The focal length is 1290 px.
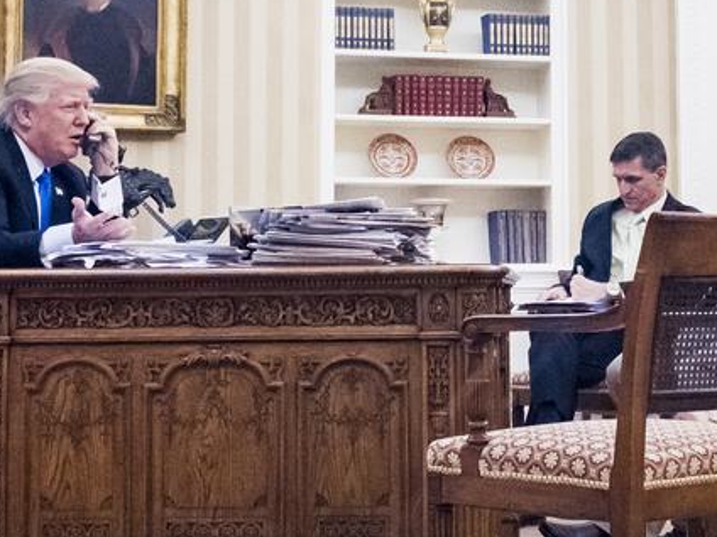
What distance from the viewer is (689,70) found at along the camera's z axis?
588cm

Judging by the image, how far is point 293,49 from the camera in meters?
5.73

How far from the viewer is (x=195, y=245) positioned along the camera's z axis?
2.68 meters

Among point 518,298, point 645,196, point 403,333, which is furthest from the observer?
point 518,298

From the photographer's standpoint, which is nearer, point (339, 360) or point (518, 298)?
point (339, 360)

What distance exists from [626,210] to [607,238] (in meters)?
0.14

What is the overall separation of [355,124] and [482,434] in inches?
151

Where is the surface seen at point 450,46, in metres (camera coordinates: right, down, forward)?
(0.43, -1.04, 6.05)

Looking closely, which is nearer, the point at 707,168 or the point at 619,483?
the point at 619,483

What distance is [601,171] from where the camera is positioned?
587 centimetres

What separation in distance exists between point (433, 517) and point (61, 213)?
140 cm

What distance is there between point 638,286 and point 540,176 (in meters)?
4.17

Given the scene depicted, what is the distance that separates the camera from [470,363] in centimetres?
228

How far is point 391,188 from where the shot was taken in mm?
5990

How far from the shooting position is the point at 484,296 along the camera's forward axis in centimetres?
253

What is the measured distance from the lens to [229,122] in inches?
224

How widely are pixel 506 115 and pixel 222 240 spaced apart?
1.42 m

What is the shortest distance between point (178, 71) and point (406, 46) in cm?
112

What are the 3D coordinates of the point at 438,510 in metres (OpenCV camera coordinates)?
(0.14, 0.41, 2.19)

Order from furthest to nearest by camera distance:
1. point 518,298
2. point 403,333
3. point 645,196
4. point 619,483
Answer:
point 518,298 > point 645,196 > point 403,333 > point 619,483

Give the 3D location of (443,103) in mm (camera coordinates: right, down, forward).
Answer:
(388, -748, 5853)

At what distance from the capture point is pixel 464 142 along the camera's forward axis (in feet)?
19.6

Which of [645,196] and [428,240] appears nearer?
[428,240]
